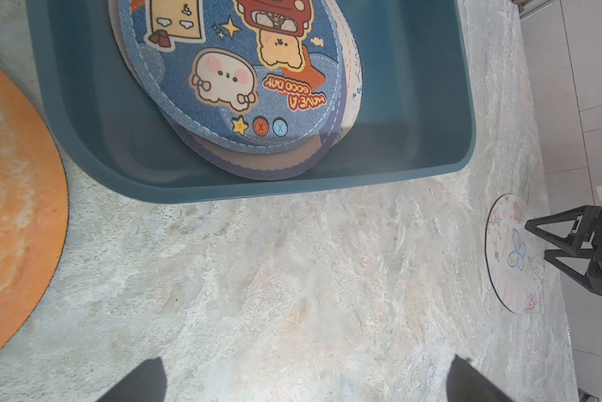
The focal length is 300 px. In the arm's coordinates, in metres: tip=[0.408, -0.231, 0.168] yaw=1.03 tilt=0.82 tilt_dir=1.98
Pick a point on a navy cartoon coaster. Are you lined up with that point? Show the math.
Navy cartoon coaster: at (228, 43)
Where the gripper would land if it went straight down: (202, 297)
Offset right in the image ~ 0.004 m
Offset up in the image ~ 0.181 m
Image right, in the arm's axes = (cos(yaw), sin(yaw)) = (cos(1.03), sin(1.03)) = (0.515, 0.857)
Image up, in the arm's axes = (-sin(yaw), cos(yaw)) = (-0.857, 0.515)
Move = offset right * image right + offset up * image up = 0.004 * (0.515, 0.857) + 0.181 * (-0.857, 0.515) = (-0.153, 0.097) m
New position = tip + move = (0.408, -0.231) + (-0.153, 0.097) = (0.255, -0.134) m
Length of the move = sqrt((-0.153)**2 + 0.097**2) = 0.181 m
Lined up (within 0.02 m)? 0.181 >= 0.02, so no
